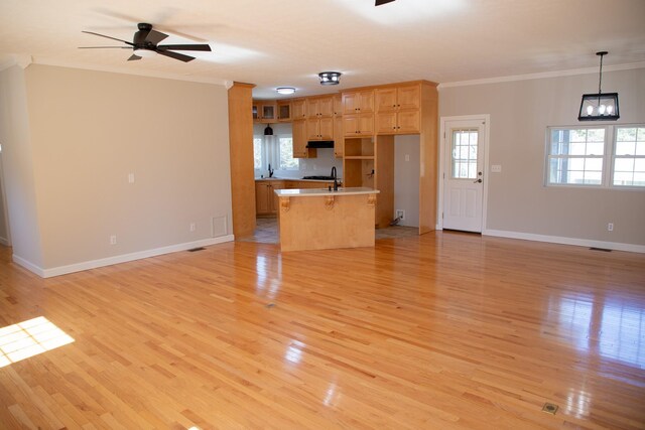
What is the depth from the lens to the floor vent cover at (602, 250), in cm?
658.8
